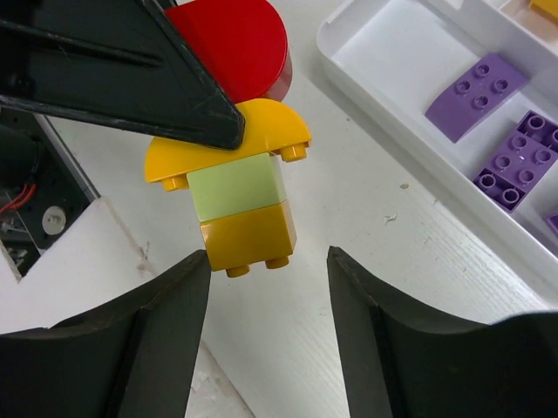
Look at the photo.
Someone ordered these by distance from the lens, farthest first: the purple brick @ <491, 82>, then the light green lego @ <245, 185>. Is that correct or wrong?
Correct.
To drag a cursor across this photo from the purple brick @ <491, 82> to the light green lego @ <245, 185>, which way would you move the mouse, right or left?
Left.
Subtracting the camera distance of the purple brick @ <491, 82> from that of the light green lego @ <245, 185>, is the result positive or negative?
Negative.
To make the light green lego @ <245, 185>'s bounding box enclose the purple brick @ <491, 82> as well, do you extend it on the left or right side?
Right.
